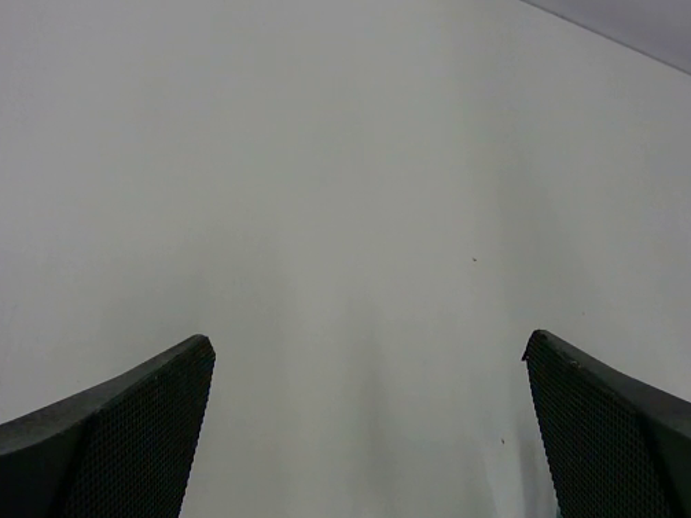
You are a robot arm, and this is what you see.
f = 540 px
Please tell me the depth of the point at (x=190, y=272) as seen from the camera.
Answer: 32.3 cm.
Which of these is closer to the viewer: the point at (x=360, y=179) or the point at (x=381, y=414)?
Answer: The point at (x=381, y=414).
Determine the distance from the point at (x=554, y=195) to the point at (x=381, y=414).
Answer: 28.0 cm.
